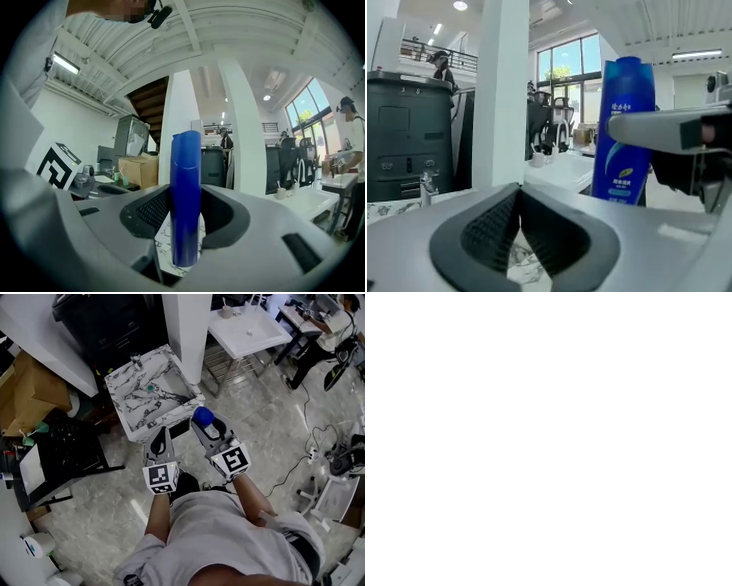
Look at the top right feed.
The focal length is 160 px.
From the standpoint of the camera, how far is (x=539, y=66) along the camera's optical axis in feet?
20.82

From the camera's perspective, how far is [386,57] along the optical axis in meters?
0.89

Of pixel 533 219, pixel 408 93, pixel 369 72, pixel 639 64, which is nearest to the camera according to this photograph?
pixel 533 219

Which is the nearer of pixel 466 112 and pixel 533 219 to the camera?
pixel 533 219

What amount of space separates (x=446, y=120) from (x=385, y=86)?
1.305 feet

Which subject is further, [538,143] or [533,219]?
[538,143]

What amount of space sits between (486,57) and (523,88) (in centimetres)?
26.8

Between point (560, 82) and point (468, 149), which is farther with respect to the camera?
point (560, 82)

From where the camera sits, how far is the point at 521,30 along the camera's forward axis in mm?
714

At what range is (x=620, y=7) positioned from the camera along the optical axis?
186.6 cm

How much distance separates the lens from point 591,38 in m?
5.27

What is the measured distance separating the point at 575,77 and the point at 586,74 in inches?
18.44

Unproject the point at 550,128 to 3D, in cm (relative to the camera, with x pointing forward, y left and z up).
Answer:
(211.4, -1.7, 23.3)

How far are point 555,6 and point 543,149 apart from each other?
4.47 metres

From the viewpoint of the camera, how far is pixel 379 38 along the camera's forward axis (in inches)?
30.03

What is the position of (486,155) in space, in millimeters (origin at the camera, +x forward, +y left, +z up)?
(752, 307, -56)

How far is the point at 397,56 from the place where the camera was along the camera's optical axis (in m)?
0.99

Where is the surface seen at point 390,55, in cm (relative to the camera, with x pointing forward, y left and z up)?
(91.9, 164.3, 86.8)

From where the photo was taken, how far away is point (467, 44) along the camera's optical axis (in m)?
4.49

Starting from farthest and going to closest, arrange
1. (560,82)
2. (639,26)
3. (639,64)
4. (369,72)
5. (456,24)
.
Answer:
(560,82), (456,24), (639,26), (369,72), (639,64)

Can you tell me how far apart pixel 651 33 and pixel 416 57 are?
6665 millimetres

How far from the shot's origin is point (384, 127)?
0.50 metres

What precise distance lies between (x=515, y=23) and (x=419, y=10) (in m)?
5.11
